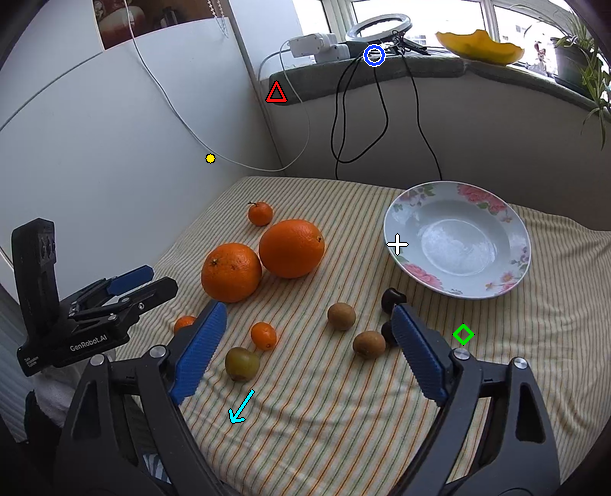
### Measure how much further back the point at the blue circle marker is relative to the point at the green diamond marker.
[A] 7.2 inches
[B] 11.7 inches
[A] 7.2 inches

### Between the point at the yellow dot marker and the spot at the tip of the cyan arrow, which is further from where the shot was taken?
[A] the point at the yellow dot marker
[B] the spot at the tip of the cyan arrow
[A] the point at the yellow dot marker

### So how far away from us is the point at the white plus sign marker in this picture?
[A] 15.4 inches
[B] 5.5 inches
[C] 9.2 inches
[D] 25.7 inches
[C] 9.2 inches

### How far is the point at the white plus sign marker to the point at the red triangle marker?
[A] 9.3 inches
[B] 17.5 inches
[B] 17.5 inches

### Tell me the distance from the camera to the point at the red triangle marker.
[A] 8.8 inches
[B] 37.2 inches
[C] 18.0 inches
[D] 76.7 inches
[C] 18.0 inches

